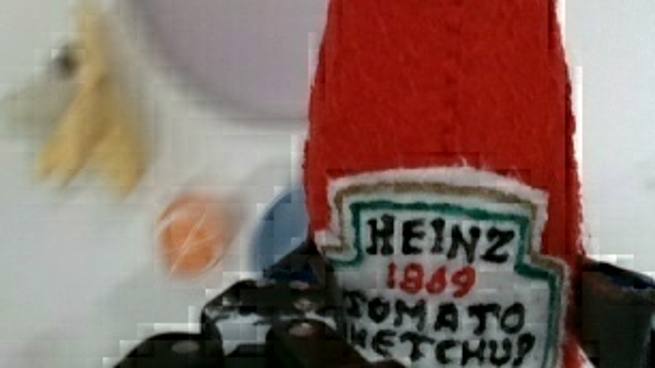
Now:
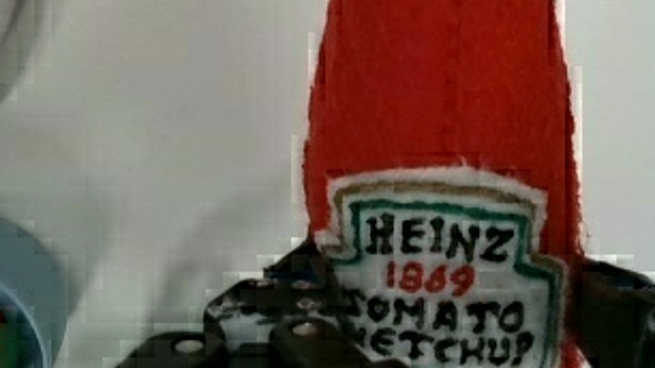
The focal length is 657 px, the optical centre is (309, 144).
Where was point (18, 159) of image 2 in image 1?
out of view
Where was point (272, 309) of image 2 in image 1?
on the gripper
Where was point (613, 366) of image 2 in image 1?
on the gripper
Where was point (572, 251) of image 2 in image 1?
on the gripper
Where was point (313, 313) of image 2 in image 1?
on the gripper
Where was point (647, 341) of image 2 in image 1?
on the gripper
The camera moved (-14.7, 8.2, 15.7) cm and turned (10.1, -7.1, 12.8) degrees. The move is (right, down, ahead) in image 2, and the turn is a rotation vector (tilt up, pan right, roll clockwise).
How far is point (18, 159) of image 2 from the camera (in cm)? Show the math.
Match in image 1: out of view, so can't triangulate
Depth by eye ≈ 31.7 cm
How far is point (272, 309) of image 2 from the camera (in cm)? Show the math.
Match in image 1: it moves with the camera, so can't triangulate
Depth by eye ≈ 12.2 cm
